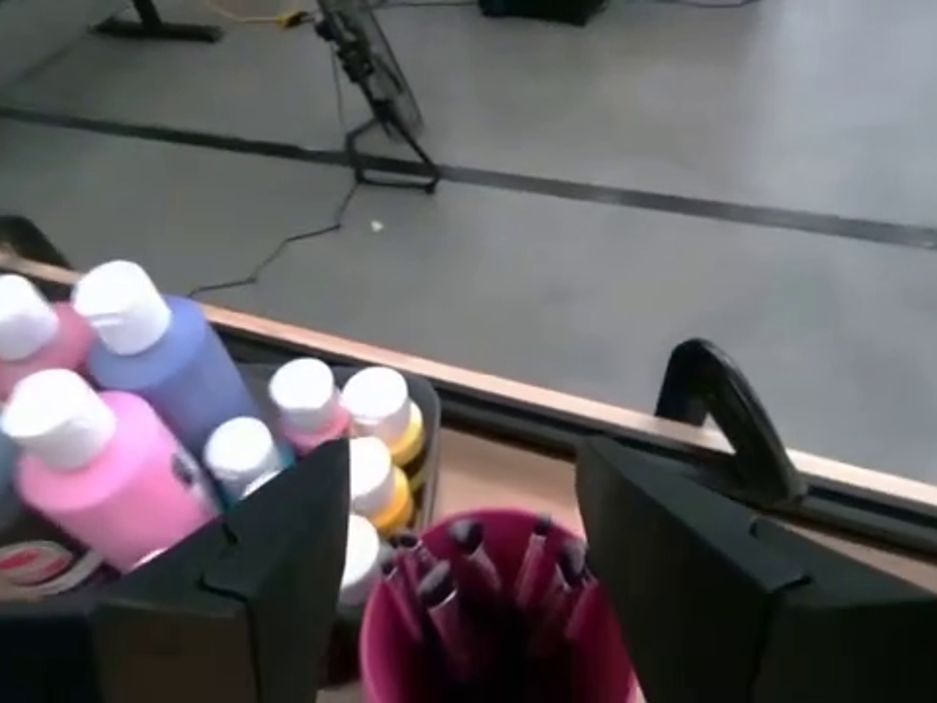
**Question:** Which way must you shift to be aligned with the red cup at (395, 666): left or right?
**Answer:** Left.

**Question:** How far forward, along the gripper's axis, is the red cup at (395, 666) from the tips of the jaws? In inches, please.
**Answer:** Roughly 1.9 in.

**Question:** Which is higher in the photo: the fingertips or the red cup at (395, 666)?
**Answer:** The fingertips.

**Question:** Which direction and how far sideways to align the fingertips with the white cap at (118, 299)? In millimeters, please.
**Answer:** Left by 120 mm.

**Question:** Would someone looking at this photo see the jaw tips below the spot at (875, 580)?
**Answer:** No.

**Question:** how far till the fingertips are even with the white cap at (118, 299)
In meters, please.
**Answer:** Roughly 0.127 m.

